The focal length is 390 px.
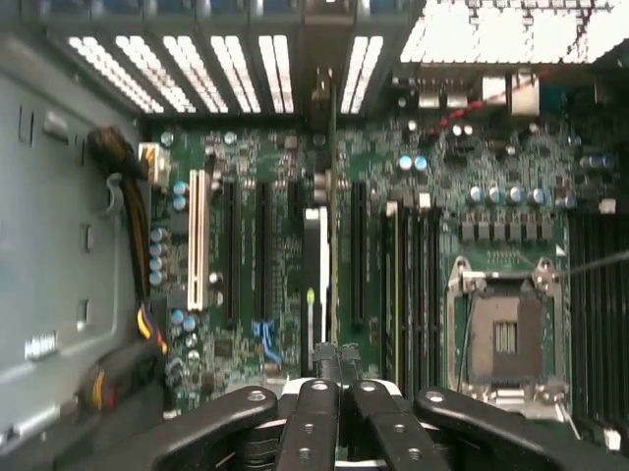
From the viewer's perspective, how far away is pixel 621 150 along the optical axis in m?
0.257

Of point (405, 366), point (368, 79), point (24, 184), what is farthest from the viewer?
point (405, 366)

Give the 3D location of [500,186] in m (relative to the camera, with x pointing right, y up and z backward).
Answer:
(0.124, 0.035, -0.254)

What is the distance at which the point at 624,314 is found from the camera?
0.250 m

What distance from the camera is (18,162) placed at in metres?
0.149

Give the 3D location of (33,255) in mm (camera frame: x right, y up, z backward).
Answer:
(-115, -6, -157)

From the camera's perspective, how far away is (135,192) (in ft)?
0.749

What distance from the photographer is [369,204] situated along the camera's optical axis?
0.830 feet

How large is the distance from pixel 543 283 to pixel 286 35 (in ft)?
0.703

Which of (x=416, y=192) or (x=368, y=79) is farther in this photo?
(x=416, y=192)

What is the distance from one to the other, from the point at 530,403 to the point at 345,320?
127 millimetres

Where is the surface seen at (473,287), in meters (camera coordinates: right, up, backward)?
(0.103, -0.030, -0.249)

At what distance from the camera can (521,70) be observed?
0.227m

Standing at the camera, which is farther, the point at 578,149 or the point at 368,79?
the point at 578,149

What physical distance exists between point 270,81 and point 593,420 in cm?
28.5

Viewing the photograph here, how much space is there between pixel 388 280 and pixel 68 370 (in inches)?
7.11

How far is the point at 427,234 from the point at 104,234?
0.192 m

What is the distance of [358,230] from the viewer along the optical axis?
24.8cm

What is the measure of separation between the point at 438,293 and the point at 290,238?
0.102 metres

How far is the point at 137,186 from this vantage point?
0.230 metres

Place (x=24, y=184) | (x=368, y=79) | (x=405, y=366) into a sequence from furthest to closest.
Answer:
(x=405, y=366)
(x=368, y=79)
(x=24, y=184)

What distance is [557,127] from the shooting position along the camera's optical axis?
10.14 inches

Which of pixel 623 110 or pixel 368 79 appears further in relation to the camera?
pixel 623 110
